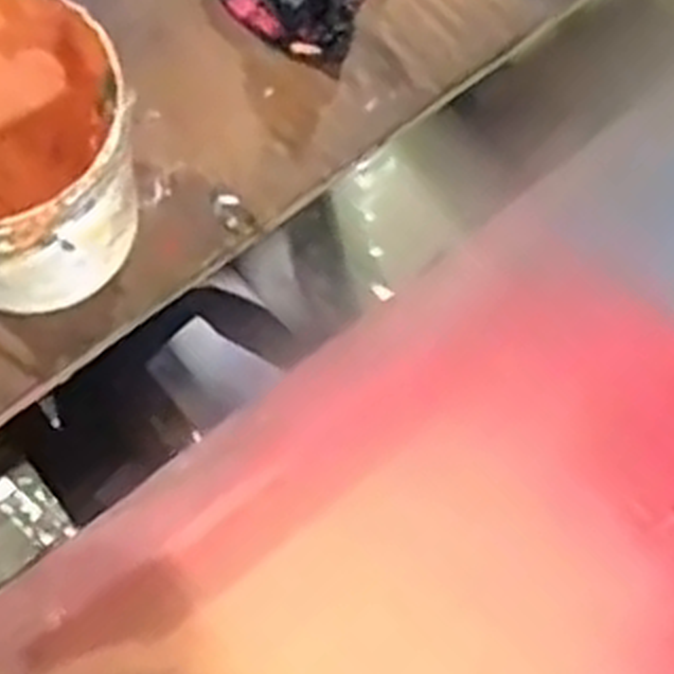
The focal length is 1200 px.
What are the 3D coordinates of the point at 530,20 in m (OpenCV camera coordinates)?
(0.112, -0.184, 0.701)

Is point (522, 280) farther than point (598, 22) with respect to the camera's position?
No

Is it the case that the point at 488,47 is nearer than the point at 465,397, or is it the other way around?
the point at 465,397

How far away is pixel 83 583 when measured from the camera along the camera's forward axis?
0.539 metres

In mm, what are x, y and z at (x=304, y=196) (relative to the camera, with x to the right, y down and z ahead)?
(-18, -77, 656)

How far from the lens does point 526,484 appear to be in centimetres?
59.8

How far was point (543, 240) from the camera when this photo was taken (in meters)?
0.627

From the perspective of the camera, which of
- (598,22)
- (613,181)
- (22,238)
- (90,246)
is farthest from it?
(598,22)

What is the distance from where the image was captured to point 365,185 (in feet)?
3.956

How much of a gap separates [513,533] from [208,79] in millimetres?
294

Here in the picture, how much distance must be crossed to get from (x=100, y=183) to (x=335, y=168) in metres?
0.177

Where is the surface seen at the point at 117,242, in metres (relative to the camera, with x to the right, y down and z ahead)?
(-0.111, -0.048, 0.603)

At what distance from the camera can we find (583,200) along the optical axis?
0.634m

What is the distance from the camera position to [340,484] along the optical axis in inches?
23.18

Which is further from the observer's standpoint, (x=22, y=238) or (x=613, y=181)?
(x=613, y=181)

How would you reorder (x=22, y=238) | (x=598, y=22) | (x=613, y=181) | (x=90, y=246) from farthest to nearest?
(x=598, y=22), (x=613, y=181), (x=90, y=246), (x=22, y=238)

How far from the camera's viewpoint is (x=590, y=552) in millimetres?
589

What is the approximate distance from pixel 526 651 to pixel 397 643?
2.36 inches

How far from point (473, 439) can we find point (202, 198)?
0.629 ft

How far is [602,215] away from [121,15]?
29.5 centimetres

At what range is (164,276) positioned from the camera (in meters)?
0.630

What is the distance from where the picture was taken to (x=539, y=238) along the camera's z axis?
62.7cm

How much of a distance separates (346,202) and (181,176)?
575 mm
